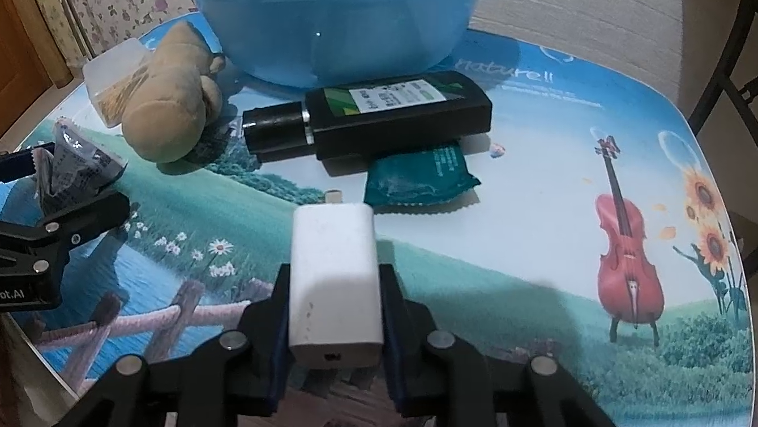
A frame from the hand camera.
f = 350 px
In reality, the white plug charger is 1.0 in wide.
The span of the green sachet along its longest direction is 1.9 in.
Comparing how far the white plug charger and the table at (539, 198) are from the camera, the farther is the table.
The table lies at a distance from the black bottle at (386, 118) of about 3.4 in.
